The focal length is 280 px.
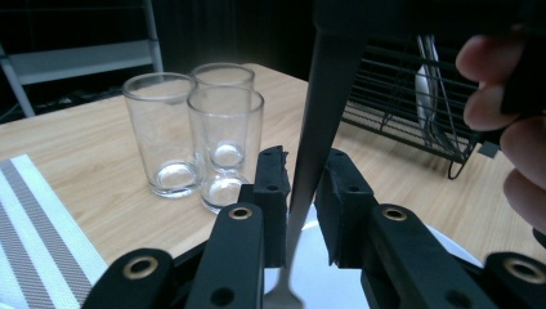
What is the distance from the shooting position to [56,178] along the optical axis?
29.5 cm

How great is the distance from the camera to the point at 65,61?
1488 millimetres

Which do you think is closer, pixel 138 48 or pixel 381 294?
pixel 381 294

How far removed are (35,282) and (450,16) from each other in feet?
0.924

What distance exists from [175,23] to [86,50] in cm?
67.9

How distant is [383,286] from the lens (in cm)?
6.6

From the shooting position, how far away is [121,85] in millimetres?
2006

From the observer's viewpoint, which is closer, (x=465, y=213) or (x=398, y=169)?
(x=465, y=213)

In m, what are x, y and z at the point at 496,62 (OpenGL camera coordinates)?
(0.073, 0.030, -0.091)

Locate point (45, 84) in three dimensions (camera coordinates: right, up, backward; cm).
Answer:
(-139.2, 43.4, -169.7)

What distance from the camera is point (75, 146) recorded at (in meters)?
0.346

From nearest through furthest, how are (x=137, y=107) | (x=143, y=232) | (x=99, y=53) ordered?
(x=137, y=107)
(x=143, y=232)
(x=99, y=53)

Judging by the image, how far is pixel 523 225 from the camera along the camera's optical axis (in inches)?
11.27

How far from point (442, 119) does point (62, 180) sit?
16.89 inches

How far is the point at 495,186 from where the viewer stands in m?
0.338

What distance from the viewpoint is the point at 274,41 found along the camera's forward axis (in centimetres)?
147.8

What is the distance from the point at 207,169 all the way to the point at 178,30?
2.126 m
